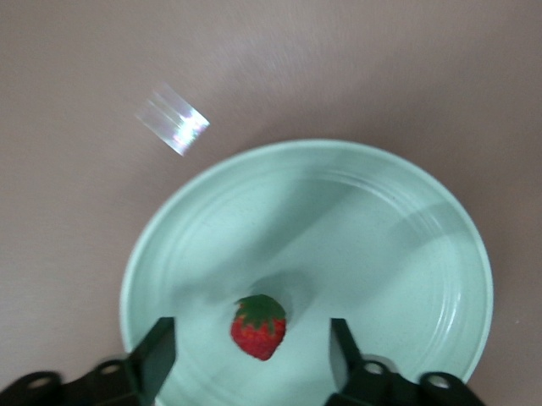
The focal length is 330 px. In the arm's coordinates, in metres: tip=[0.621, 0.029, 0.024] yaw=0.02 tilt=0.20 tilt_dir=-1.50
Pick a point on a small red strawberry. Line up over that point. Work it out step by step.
Small red strawberry: pixel (258, 326)
Going straight down, the gripper lands at: (253, 322)
Error right in the image ~ 0.003 m
Error up in the image ~ -0.002 m
Image right, in the arm's axes = (cos(yaw), sin(yaw)) = (cos(0.02), sin(0.02)) = (1.000, 0.020)
Image up, in the arm's axes = (-sin(yaw), cos(yaw)) = (-0.020, 1.000)
Move = error right * image right + error up * image up = 0.003 * (1.000, 0.020) + (-0.002) * (-0.020, 1.000) = (0.003, -0.002) m
Goal = tip + move = (0.621, 0.029) + (0.003, -0.002) = (0.624, 0.027) m
Distance to move = sqrt(0.003**2 + (-0.002)**2) = 0.004 m
Lined up before the move (within 0.02 m)? 0.004 < 0.02, so yes
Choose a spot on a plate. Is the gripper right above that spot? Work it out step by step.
Plate: pixel (337, 228)
Going straight down, the gripper lands at: (253, 322)
Error right in the image ~ 0.047 m
Error up in the image ~ 0.042 m
Image right, in the arm's axes = (cos(yaw), sin(yaw)) = (cos(0.02), sin(0.02)) = (1.000, 0.020)
Image up, in the arm's axes = (-sin(yaw), cos(yaw)) = (-0.020, 1.000)
Move = error right * image right + error up * image up = 0.047 * (1.000, 0.020) + 0.042 * (-0.020, 1.000) = (0.046, 0.043) m
Goal = tip + move = (0.621, 0.029) + (0.046, 0.043) = (0.667, 0.072) m
Distance to move = sqrt(0.046**2 + 0.043**2) = 0.063 m
Lined up (within 0.02 m)? 0.063 >= 0.02, so no
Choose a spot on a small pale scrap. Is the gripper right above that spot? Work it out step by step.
Small pale scrap: pixel (166, 113)
Going straight down, the gripper lands at: (253, 322)
Error right in the image ~ -0.042 m
Error up in the image ~ 0.105 m
Image right, in the arm's axes = (cos(yaw), sin(yaw)) = (cos(0.02), sin(0.02)) = (1.000, 0.020)
Image up, in the arm's axes = (-sin(yaw), cos(yaw)) = (-0.020, 1.000)
Move = error right * image right + error up * image up = -0.042 * (1.000, 0.020) + 0.105 * (-0.020, 1.000) = (-0.044, 0.104) m
Goal = tip + move = (0.621, 0.029) + (-0.044, 0.104) = (0.577, 0.133) m
Distance to move = sqrt((-0.044)**2 + 0.104**2) = 0.113 m
Lined up (within 0.02 m)? 0.113 >= 0.02, so no
